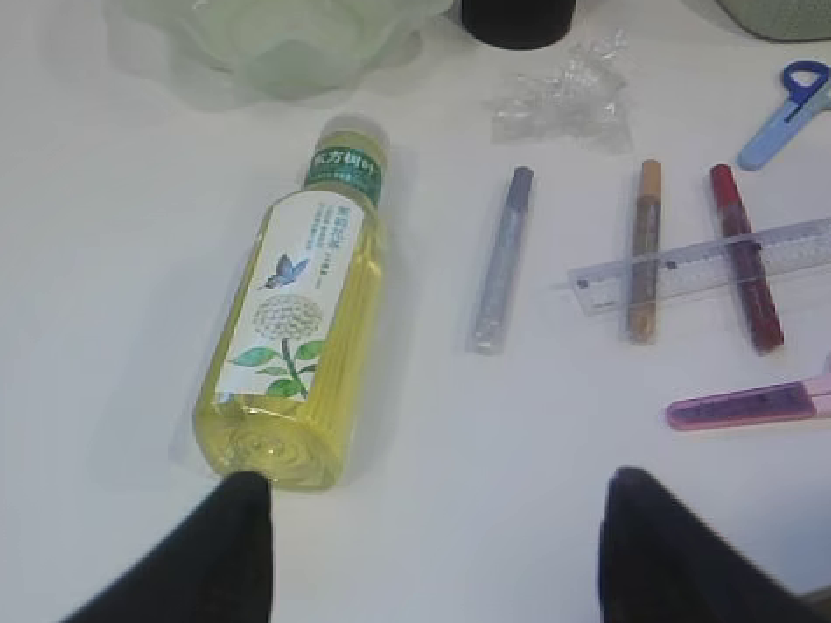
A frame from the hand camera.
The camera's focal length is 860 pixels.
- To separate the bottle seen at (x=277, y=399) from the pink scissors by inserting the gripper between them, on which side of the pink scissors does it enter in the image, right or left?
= left
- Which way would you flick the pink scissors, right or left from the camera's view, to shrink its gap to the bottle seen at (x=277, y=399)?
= left
